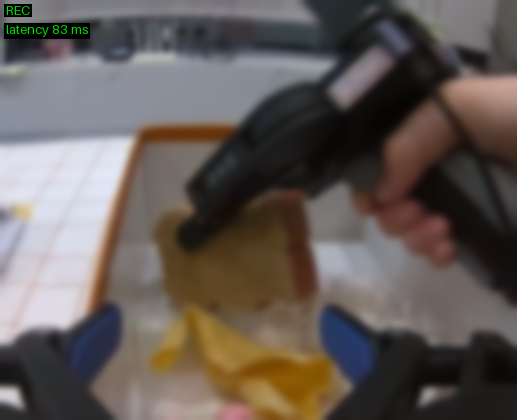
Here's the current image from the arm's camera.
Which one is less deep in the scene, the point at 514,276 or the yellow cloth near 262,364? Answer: the point at 514,276
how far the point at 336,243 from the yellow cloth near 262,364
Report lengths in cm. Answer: approximately 20.8 cm
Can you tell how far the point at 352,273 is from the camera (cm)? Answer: approximately 35.3 cm
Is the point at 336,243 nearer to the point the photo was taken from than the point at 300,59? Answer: yes
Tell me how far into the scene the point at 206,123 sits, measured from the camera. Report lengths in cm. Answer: approximately 173.9 cm
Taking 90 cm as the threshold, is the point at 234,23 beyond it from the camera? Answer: yes
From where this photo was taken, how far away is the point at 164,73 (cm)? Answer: approximately 160.6 cm
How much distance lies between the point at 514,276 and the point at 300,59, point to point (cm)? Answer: approximately 181.1 cm
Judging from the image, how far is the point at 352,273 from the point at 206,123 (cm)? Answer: approximately 148.4 cm
